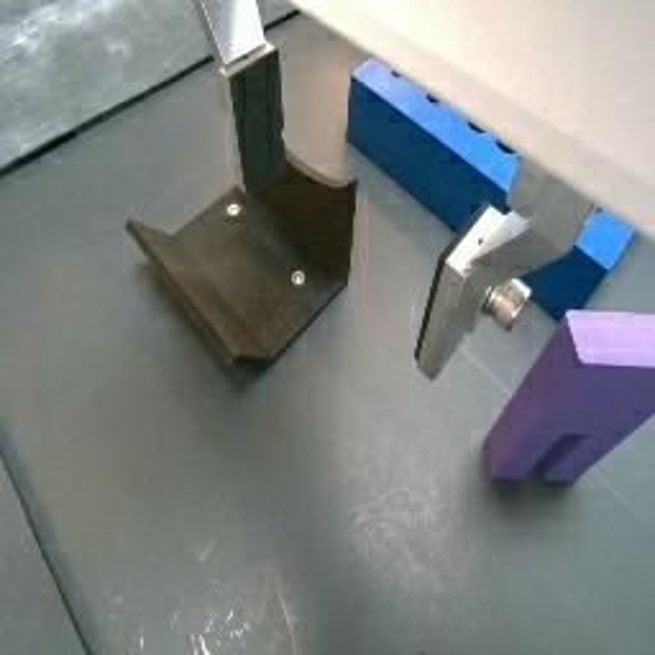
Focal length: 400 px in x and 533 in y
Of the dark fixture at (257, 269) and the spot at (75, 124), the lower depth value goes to the dark fixture at (257, 269).
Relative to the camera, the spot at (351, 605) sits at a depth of 20.7 centimeters.
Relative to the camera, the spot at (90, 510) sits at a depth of 22.5 centimeters.
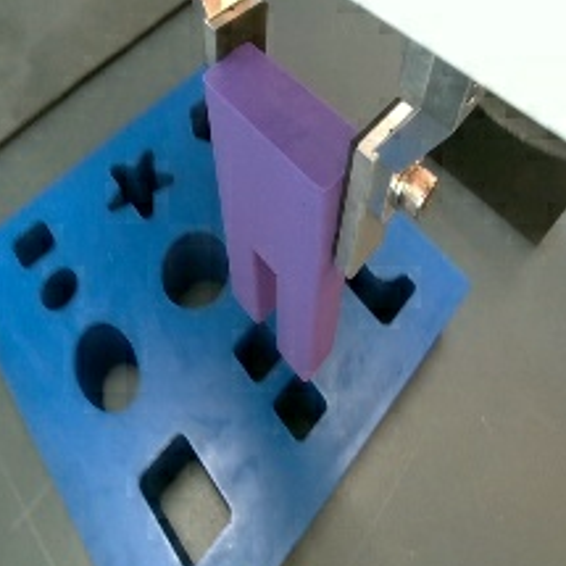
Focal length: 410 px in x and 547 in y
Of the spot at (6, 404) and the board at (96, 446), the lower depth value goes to the board at (96, 446).
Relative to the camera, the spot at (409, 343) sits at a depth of 24.0 centimeters.
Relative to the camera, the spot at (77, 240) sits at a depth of 25.6 centimeters.
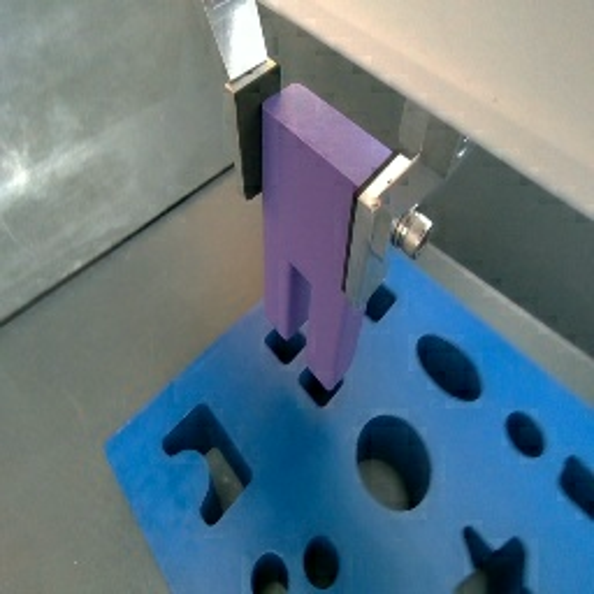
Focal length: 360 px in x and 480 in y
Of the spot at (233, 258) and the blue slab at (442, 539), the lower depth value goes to the blue slab at (442, 539).
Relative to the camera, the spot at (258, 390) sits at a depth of 22.9 centimeters.
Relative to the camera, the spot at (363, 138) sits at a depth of 12.8 centimeters.
